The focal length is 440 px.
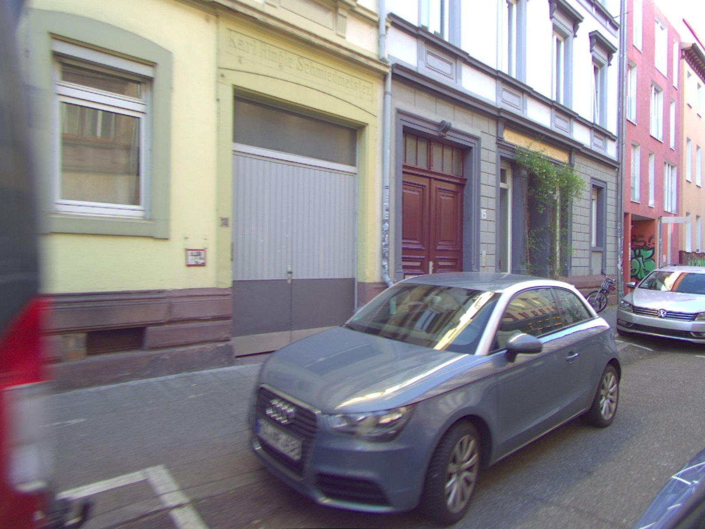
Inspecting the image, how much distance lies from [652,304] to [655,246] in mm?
11997

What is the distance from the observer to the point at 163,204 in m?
5.01

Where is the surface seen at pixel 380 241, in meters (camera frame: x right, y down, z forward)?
(0.47, -0.37, 7.48)

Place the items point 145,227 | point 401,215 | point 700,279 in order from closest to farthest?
point 145,227 → point 401,215 → point 700,279

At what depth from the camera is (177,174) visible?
516 cm

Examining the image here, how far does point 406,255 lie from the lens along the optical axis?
820 centimetres

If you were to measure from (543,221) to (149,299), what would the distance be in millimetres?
10269

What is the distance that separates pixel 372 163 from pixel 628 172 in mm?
12547

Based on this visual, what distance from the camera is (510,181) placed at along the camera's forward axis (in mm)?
10867

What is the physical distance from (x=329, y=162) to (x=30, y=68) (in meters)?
6.01

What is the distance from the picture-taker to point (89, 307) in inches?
174

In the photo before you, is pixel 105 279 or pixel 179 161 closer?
pixel 105 279

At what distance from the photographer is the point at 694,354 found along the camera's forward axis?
7.74 m

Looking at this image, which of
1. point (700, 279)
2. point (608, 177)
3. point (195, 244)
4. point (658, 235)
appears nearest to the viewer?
point (195, 244)

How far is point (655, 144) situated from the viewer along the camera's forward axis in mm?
17778

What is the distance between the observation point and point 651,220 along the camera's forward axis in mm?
18361

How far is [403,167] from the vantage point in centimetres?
803

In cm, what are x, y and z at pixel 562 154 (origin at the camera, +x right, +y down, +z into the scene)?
(572, -288, 1214)

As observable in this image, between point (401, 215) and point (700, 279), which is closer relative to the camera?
point (401, 215)

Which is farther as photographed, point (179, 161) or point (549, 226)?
point (549, 226)

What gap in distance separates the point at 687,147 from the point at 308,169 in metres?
21.4

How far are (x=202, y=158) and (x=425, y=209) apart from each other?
4.63 metres

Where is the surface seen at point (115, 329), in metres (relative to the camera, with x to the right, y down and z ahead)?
(-2.63, 0.70, 4.75)
